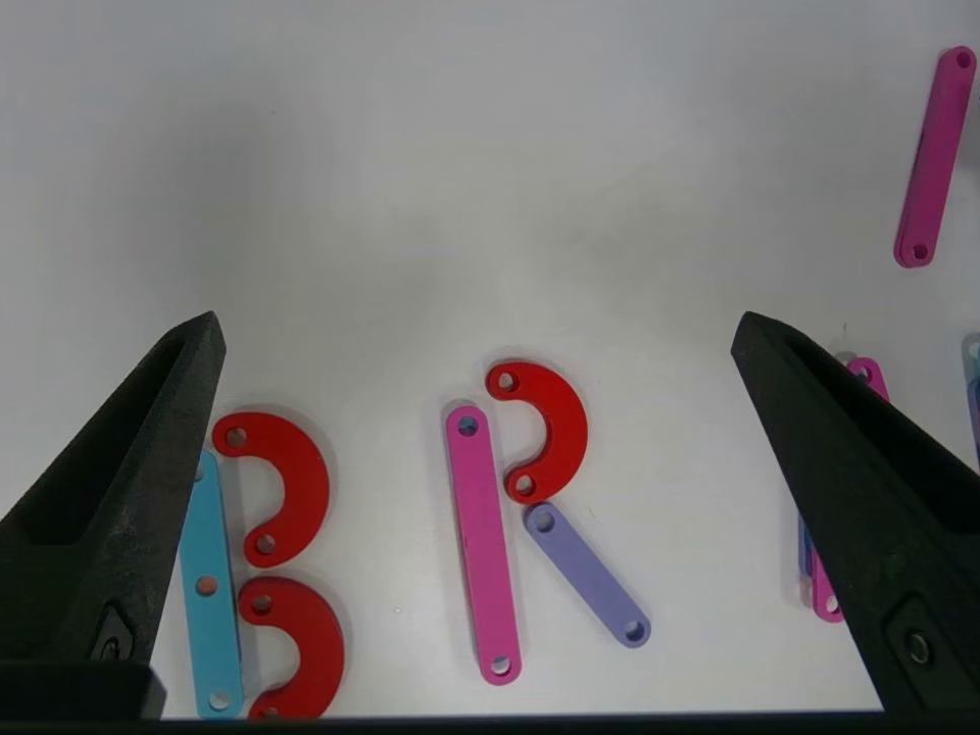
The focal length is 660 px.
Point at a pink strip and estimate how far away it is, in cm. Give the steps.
Location: (473, 468)
Edges: (464, 406), (503, 684)
Size in pixels = √((503 − 464)² + (684 − 406)²) = 281 px
True size ≈ 13.3 cm
Depth = focal length × true size / size in pixels = 660 × 13.3 / 281 = 31.2 cm
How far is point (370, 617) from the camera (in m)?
0.308
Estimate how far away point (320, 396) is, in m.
0.310
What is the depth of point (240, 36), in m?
0.316
